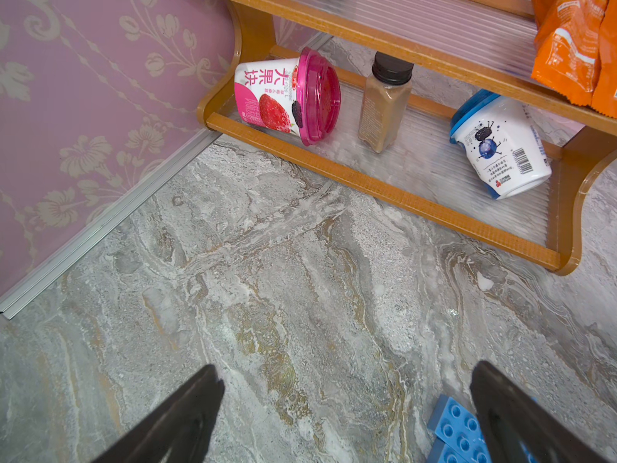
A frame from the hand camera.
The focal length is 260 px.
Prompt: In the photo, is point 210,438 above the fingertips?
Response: no

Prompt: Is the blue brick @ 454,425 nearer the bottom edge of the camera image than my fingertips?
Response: yes

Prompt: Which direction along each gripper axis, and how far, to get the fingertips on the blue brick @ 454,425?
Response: right 93 mm / down 156 mm / forward 66 mm

